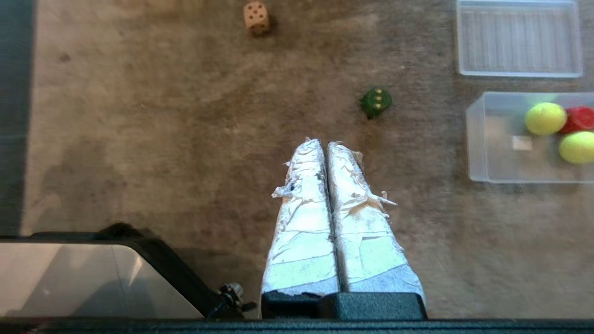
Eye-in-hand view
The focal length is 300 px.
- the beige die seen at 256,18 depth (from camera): 64 cm.
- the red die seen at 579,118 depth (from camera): 62 cm.
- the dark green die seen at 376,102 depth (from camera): 61 cm.
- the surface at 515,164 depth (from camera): 65 cm.
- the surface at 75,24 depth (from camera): 69 cm.
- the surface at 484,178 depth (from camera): 60 cm.
